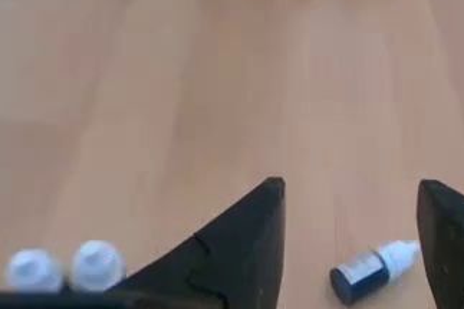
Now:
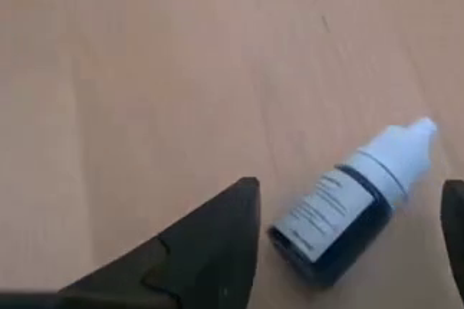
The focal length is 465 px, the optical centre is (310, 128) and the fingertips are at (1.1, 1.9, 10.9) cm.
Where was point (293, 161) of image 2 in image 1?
[347, 244]
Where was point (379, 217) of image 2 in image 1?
[384, 277]
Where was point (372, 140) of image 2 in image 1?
[389, 244]
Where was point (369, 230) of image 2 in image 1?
[379, 282]
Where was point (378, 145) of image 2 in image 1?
[391, 244]
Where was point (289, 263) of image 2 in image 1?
[334, 289]
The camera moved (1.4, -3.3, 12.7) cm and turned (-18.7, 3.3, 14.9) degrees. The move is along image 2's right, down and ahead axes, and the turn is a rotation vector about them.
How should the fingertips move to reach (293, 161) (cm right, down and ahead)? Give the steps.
Same point in image 1: (347, 244)
Lens distortion: small
With the camera's turn undone = (347, 244) rotated by (18.7, -3.3, -14.9) degrees = (328, 82)
Parallax in y = 82 - 161 = -79 px
Pixels from centre = 82 - 128 = -46 px
Depth = (focal length × move down - pixels from centre × move ahead) / parallax = (465 × (-3.3) - (-46) × 12.7) / (-79) = (-1534.5 - (-584.2)) / (-79) = -950.3 / (-79) = 12.0 cm
Right of the camera = (x - centre x) × depth / focal length = (293 - 310) × 12.0 / 465 = -0.4 cm
Down from the camera = (y - centre y) × depth / focal length = (161 - 128) × 12.0 / 465 = 0.9 cm
From the fingertips = (right, down, depth) - fingertips = (-0.4, 0.9, 12.0) - (1.1, 1.9, 10.9) = (-1.5, -1.0, 1.1) cm
Would closing now pinch that exact spot? maybe
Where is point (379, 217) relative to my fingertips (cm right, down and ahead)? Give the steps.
Same point in image 1: (384, 277)
Lens distortion: small
With the camera's turn undone = (384, 277) rotated by (18.7, -3.3, -14.9) degrees = (369, 102)
Parallax in y = 102 - 217 = -115 px
Pixels from centre = 102 - 128 = -26 px
Depth = (focal length × move down - pixels from centre × move ahead) / parallax = (465 × (-3.3) - (-26) × 12.7) / (-115) = (-1534.5 - (-330.2)) / (-115) = -1204.3 / (-115) = 10.5 cm
Right of the camera = (x - centre x) × depth / focal length = (379 - 310) × 10.5 / 465 = 1.6 cm
Down from the camera = (y - centre y) × depth / focal length = (217 - 128) × 10.5 / 465 = 2.0 cm
From the fingertips = (right, down, depth) - fingertips = (1.6, 2.0, 10.5) - (1.1, 1.9, 10.9) = (0.5, 0.1, -0.4) cm
Would closing now pinch that exact spot? yes
